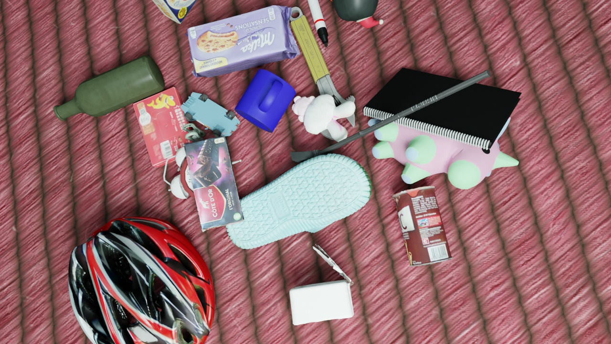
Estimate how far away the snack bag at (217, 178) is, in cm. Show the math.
Edge pixels: (204, 140), (222, 226)
True span across the line of sight ≈ 15.0 cm
Span in the image = √((222 − 204)² + (226 − 140)²) = 88 px
Focal length ≈ 440 px
Distance = focal length × true span / span in the image = 440 × 15.0 / 88 = 75.0 cm
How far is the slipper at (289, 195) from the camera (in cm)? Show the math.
Edge pixels: (229, 238), (365, 169)
True span across the line of sight ≈ 26.1 cm
Span in the image = √((365 − 229)² + (238 − 169)²) = 153 px
Distance = focal length × true span / span in the image = 440 × 26.1 / 153 = 75.1 cm
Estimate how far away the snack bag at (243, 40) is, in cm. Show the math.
Edge pixels: (190, 53), (290, 29)
True span across the line of sight ≈ 19.5 cm
Span in the image = √((290 − 190)² + (53 − 29)²) = 103 px
Distance = focal length × true span / span in the image = 440 × 19.5 / 103 = 83.3 cm
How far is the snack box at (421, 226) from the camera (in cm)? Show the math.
Edge pixels: (412, 188), (430, 263)
True span across the line of sight ≈ 12.7 cm
Span in the image = √((430 − 412)² + (263 − 188)²) = 77 px
Distance = focal length × true span / span in the image = 440 × 12.7 / 77 = 72.6 cm
